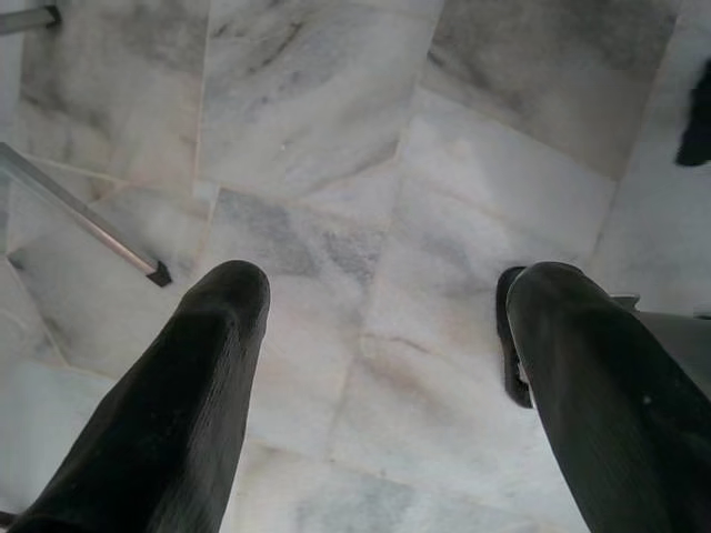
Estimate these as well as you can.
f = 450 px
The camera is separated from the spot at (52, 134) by 25.5 in.
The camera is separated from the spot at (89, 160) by 25.3 in.
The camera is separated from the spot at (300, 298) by 24.6 in.
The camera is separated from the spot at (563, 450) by 3.1 in.
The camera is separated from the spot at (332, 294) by 24.4 in.
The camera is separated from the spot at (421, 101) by 23.5 in.
